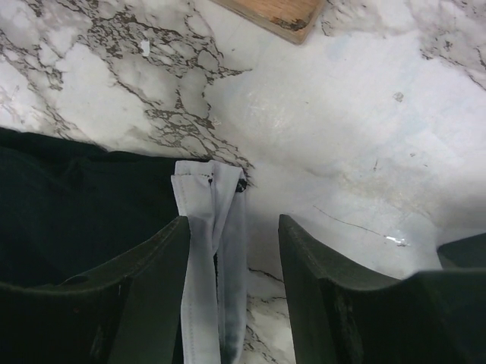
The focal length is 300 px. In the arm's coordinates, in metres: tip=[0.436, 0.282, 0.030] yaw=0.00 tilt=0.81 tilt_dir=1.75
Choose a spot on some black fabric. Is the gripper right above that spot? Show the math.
Black fabric: pixel (80, 204)
Spot straight below the gripper: (236, 219)
Error right in the image ≈ -0.088 m
Error up in the image ≈ 0.008 m
Image right, in the arm's axes = (cos(yaw), sin(yaw)) = (cos(0.00), sin(0.00)) = (1.000, 0.000)
Image up, in the arm's axes = (-sin(yaw), cos(yaw)) = (0.000, 1.000)
Move = error right × image right + error up × image up = -0.088 × (1.000, 0.000) + 0.008 × (0.000, 1.000) = (-0.088, 0.008) m
Goal = tip + move = (0.436, 0.282) + (-0.088, 0.008) = (0.348, 0.290) m
Length of the move = √((-0.088)² + 0.008²) = 0.088 m
Lined up (within 0.02 m)? 0.088 ≥ 0.02, so no
